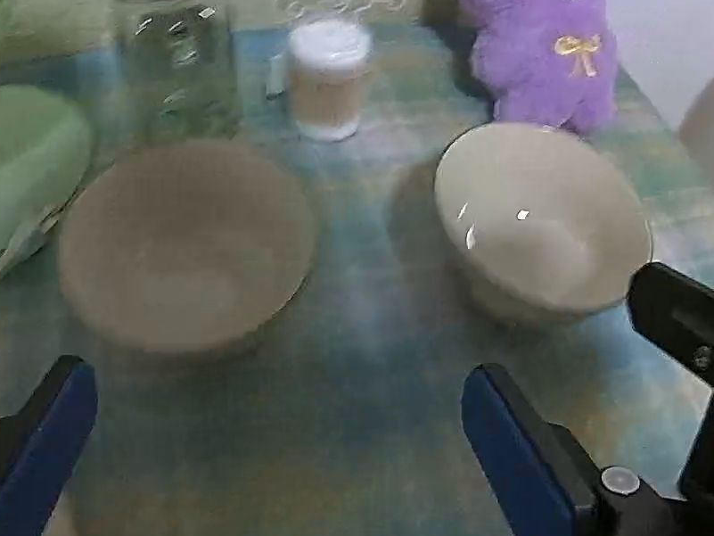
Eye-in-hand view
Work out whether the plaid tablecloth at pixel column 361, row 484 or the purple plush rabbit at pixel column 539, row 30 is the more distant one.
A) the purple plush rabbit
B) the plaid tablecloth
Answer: A
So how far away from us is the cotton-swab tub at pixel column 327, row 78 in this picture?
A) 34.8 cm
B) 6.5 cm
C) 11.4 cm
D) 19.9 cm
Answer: A
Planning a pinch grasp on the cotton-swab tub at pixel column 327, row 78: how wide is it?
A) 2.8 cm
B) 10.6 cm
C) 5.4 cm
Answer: C
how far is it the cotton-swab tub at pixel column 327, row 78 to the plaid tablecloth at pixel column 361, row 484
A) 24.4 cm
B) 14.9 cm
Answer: A
